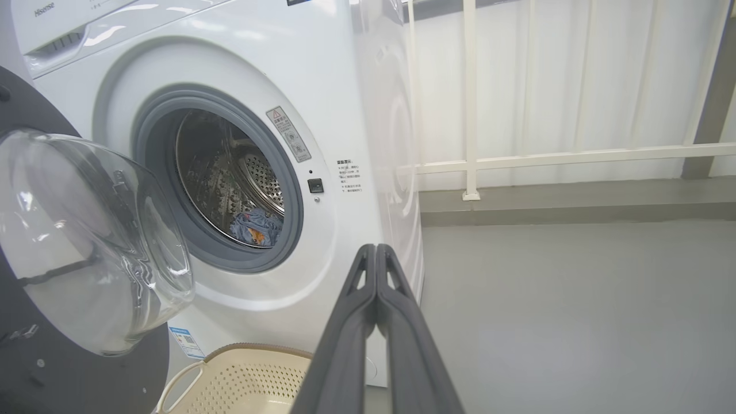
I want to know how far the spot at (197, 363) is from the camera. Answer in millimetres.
Approx. 573 millimeters
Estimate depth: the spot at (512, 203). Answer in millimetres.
Approx. 1194 millimeters
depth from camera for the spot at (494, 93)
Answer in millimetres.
Approx. 1191 millimeters
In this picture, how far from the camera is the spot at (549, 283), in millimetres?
Approx. 831 millimeters
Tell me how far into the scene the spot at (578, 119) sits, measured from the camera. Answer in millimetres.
Approx. 1126 millimeters
